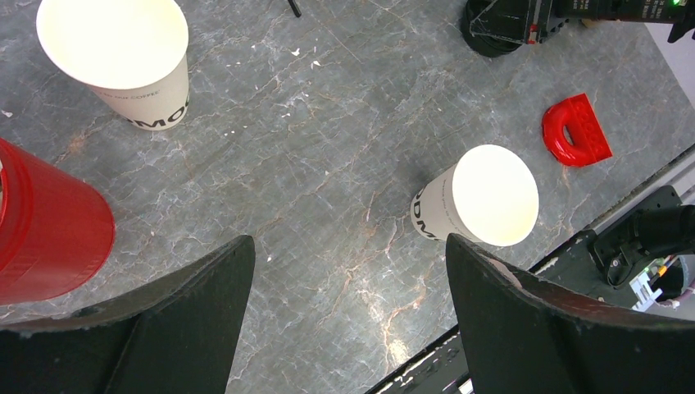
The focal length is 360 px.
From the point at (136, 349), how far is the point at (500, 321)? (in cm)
~8.4 cm
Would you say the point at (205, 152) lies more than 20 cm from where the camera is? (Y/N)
Y
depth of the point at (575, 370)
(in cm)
~6.2 cm
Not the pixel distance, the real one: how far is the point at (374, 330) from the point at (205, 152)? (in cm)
~24.6 cm
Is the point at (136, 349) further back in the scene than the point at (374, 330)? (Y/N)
N
